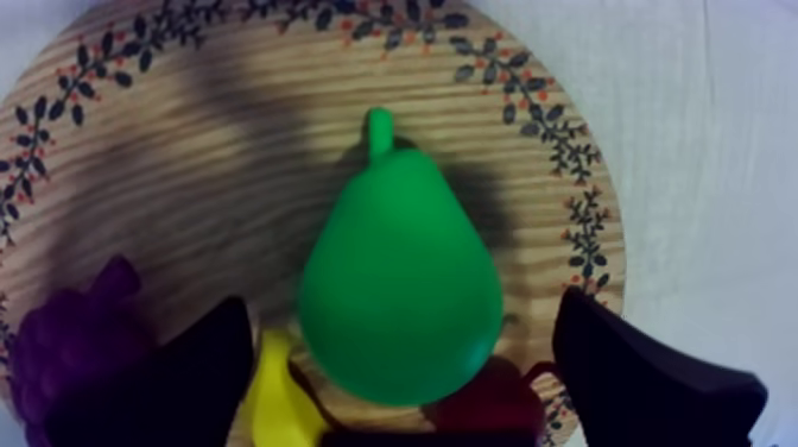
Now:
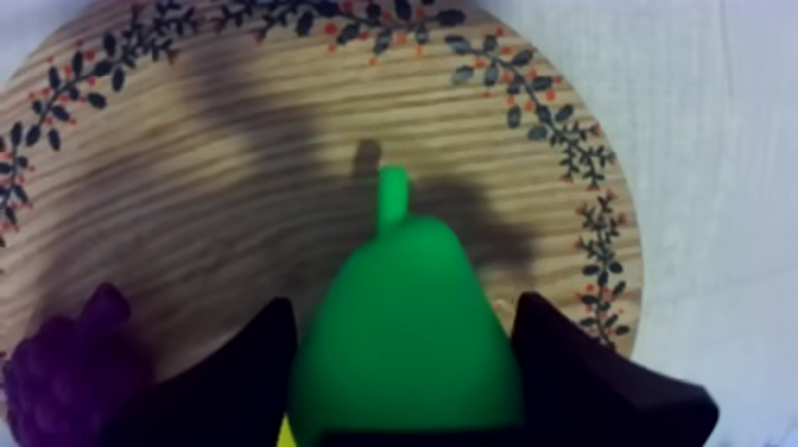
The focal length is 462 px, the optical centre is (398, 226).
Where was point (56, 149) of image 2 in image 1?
[78, 124]
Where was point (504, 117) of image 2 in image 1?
[500, 113]
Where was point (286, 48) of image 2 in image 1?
[305, 40]
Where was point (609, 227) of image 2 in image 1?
[594, 221]
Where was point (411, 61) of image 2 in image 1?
[418, 58]
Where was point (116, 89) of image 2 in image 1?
[143, 70]
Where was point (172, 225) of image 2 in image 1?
[186, 202]
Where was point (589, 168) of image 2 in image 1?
[577, 164]
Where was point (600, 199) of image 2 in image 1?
[586, 194]
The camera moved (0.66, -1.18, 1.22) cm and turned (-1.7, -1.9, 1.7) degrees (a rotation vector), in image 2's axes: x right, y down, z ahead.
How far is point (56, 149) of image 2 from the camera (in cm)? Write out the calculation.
Match in image 1: (78, 124)
Lens distortion: too large to triangulate
Depth by eye ≈ 13.4 cm
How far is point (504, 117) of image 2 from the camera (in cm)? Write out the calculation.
Match in image 1: (500, 113)
Lens distortion: small
Without the rotation = (500, 113) rotated by (1.7, 1.9, -1.7) degrees = (513, 94)
Parallax in y = 94 − 117 = -23 px
Pixels from centre = 94 − 226 = -132 px
Depth = (focal length × move down − pixels from centre × move ahead) / parallax = (462 × (-1.18) − (-132) × 1.22) / (-23) = (-545.16 − (-161.04)) / (-23) = -384.12 / (-23) = 16.7 cm
